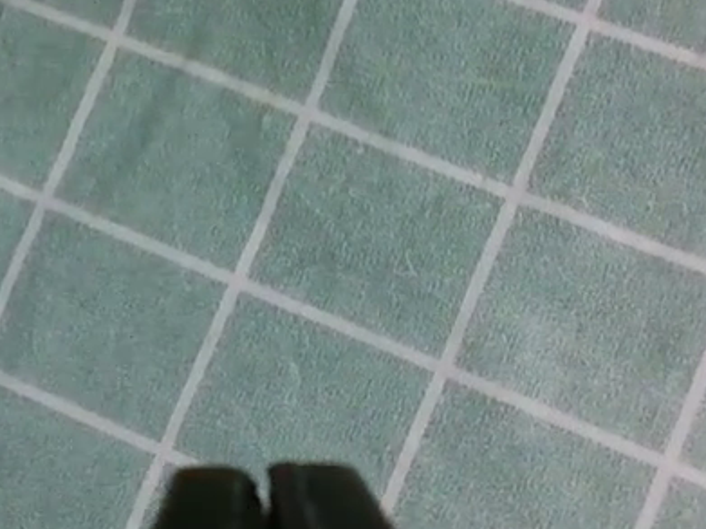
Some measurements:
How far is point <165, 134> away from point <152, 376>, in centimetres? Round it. 5
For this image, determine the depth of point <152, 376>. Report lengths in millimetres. 353
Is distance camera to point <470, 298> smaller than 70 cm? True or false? true
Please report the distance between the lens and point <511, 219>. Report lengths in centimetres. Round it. 35
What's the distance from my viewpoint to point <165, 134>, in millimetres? 358
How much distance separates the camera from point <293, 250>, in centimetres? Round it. 35
